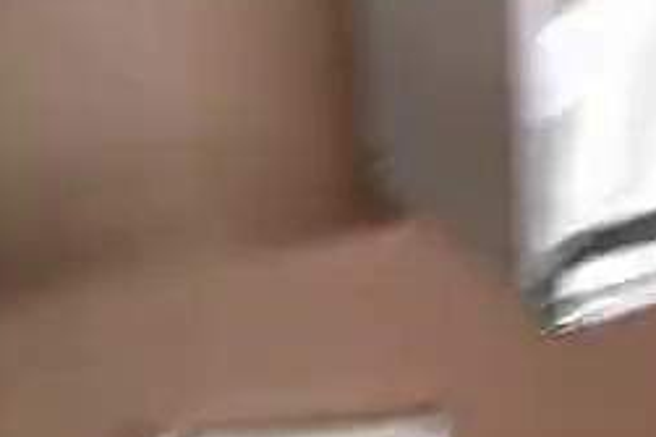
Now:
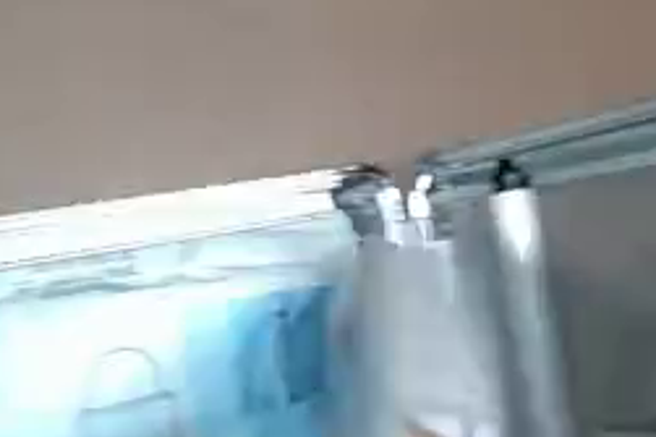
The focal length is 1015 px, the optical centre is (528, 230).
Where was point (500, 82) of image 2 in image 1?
out of view
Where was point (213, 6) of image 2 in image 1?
out of view
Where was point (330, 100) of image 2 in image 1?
out of view
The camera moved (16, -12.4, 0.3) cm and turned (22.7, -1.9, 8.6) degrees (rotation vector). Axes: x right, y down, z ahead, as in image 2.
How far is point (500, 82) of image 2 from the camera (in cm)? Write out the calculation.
In image 1: out of view, so can't triangulate
Estimated depth ~ 46.0 cm
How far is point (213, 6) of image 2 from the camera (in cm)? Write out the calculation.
In image 1: out of view, so can't triangulate
Estimated depth ~ 40.0 cm
